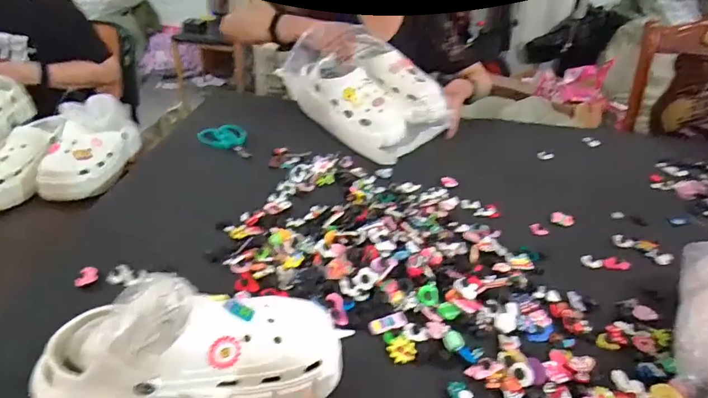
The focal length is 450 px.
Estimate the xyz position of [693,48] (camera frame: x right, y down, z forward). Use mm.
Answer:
(1090, -482, 1428)

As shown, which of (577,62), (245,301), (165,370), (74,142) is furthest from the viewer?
(577,62)

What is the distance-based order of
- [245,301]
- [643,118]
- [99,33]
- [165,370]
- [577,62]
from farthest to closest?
1. [577,62]
2. [643,118]
3. [99,33]
4. [245,301]
5. [165,370]

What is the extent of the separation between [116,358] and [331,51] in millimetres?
735

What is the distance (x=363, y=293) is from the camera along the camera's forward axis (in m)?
0.544

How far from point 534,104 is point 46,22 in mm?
1478

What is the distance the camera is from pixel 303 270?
0.567 meters

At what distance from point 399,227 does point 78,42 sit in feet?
3.700

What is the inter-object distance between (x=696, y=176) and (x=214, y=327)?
3.079ft

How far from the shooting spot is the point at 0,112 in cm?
97.8

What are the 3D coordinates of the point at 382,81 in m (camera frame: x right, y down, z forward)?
(0.058, -0.236, 0.894)

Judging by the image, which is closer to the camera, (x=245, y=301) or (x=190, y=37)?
(x=245, y=301)

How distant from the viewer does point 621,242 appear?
0.667 meters

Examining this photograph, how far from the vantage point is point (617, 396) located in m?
0.447

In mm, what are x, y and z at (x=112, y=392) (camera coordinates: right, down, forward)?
(-182, 145, 335)

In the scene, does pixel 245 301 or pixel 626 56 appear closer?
pixel 245 301

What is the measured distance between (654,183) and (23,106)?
1.361 metres

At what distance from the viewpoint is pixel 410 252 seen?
58.1 cm

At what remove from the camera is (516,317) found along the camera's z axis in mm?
520

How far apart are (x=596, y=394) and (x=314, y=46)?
30.14 inches

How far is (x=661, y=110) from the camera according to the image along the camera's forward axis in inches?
55.63

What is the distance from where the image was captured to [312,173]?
0.761 metres

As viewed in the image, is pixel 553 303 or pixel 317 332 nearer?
pixel 317 332
